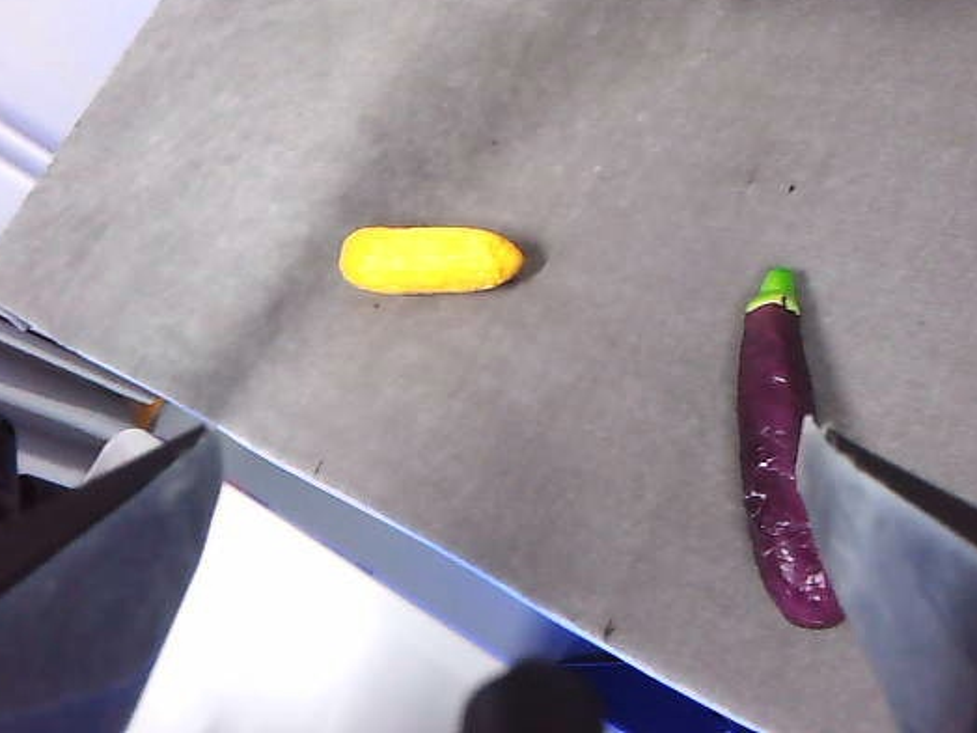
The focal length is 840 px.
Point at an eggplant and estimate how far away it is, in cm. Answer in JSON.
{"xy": [774, 401], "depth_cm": 37.2}
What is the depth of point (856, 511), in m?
0.114
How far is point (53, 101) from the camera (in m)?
1.412
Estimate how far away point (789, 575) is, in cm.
33.9
